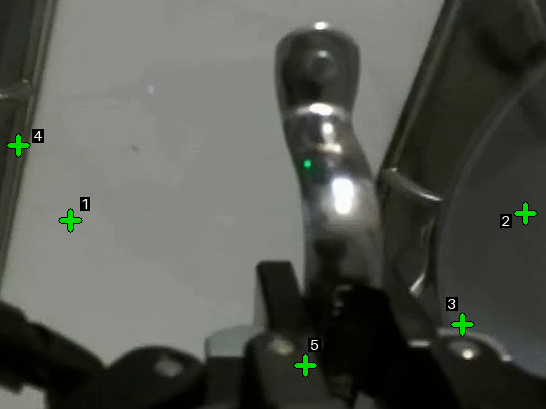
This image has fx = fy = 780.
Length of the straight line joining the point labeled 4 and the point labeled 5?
26.9 centimetres
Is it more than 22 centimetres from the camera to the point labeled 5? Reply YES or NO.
NO
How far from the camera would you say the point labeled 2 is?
33.5 centimetres
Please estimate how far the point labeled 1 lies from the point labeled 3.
18.8 centimetres
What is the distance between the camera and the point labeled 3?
34.4 centimetres
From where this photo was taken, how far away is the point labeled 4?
35.7 centimetres
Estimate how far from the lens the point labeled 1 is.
37.7 centimetres
